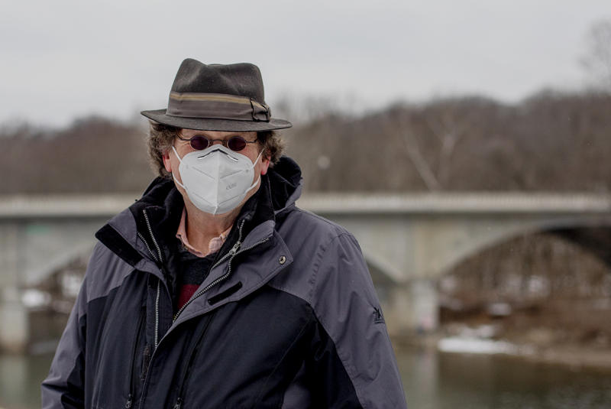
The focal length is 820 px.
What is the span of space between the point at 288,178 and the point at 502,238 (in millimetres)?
30881

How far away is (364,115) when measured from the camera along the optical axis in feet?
151

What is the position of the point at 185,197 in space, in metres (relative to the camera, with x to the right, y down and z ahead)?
(-0.31, -0.02, 2.10)

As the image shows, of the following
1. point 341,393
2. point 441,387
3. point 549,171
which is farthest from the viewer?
point 549,171

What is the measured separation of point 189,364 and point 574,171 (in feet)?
127

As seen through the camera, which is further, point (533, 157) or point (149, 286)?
point (533, 157)

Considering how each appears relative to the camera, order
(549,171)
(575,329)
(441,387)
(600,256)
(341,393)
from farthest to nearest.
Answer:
(549,171)
(600,256)
(575,329)
(441,387)
(341,393)

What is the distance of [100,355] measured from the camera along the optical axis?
195 cm

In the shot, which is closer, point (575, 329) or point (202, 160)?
point (202, 160)

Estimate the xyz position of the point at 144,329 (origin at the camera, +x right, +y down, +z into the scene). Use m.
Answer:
(-0.37, 0.29, 1.88)

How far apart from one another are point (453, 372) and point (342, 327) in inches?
882

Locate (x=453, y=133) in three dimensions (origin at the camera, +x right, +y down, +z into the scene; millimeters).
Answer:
(7535, -3633, 41966)

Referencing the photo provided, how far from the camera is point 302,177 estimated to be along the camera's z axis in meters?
2.11

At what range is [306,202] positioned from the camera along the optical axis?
2927 centimetres

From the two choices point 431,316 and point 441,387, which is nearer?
point 441,387

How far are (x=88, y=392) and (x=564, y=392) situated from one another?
20.5m

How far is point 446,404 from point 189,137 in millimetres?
18455

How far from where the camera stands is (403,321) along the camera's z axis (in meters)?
30.3

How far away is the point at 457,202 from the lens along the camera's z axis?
1193 inches

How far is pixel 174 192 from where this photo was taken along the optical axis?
7.17 ft

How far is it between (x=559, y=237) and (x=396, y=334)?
9.70 metres

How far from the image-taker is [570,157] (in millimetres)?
39387

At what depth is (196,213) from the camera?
6.86 feet
